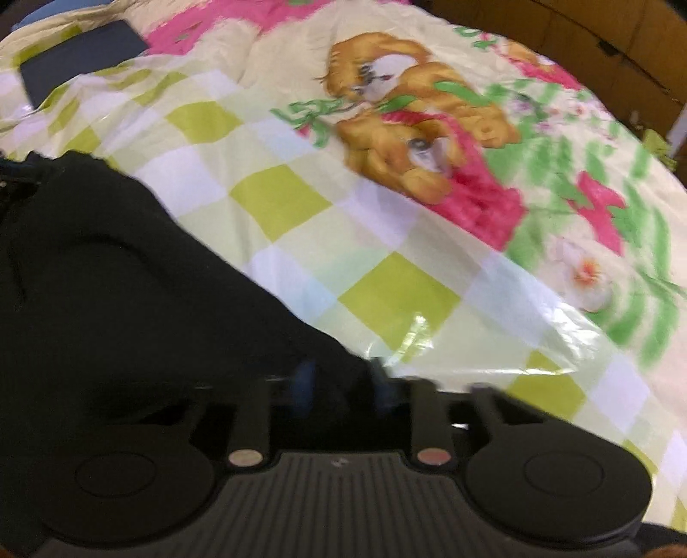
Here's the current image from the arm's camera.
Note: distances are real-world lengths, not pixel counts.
How far is the spot at pixel (x=493, y=98) away from the spot at pixel (x=96, y=116)?
Answer:
about 46.1 centimeters
Is the spot at pixel (x=520, y=252) out past 7 centimeters from the camera? (Y/N)
Answer:
Y
What's the spatial distance between the spot at pixel (x=147, y=186) and the spot at pixel (x=520, y=252)?
Answer:
about 23.4 centimeters
How long would a straight line from the spot at pixel (x=493, y=506) to the spot at pixel (x=283, y=506) be?
Answer:
about 3.5 centimeters
Depth reading at the spot at pixel (x=283, y=506)?
Answer:
about 4.3 centimeters
Relative to the camera, is the spot at pixel (x=96, y=116) nearer than the spot at pixel (x=493, y=506)? (Y/N)
Answer:
N
Is the spot at pixel (x=493, y=223) or the spot at pixel (x=493, y=98) the nearer one?
Answer:
the spot at pixel (x=493, y=223)
does the spot at pixel (x=147, y=186) sit further than 30 centimeters away from the lens
(Y/N)
Answer:
N
